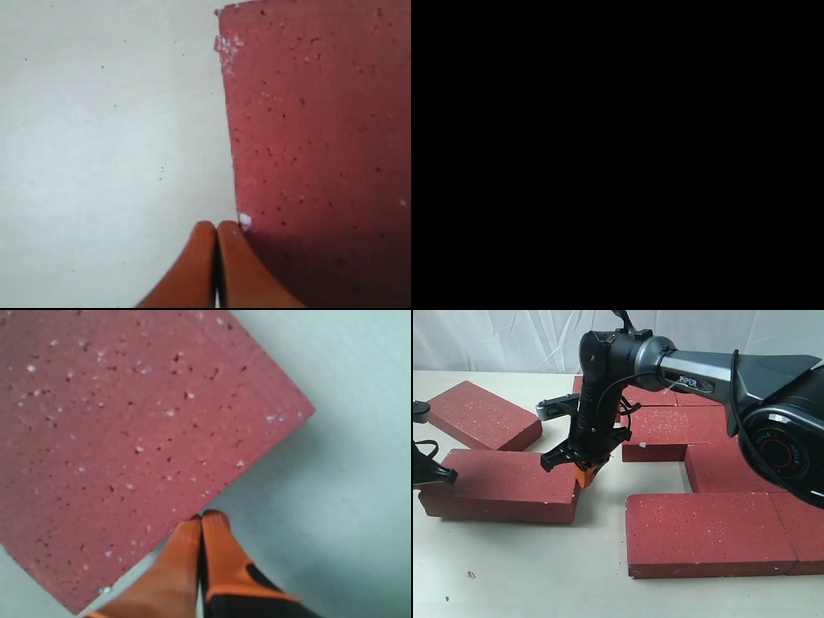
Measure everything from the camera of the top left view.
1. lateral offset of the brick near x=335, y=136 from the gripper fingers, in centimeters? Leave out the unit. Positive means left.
-3.7
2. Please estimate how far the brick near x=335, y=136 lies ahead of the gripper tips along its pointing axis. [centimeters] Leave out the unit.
0.6
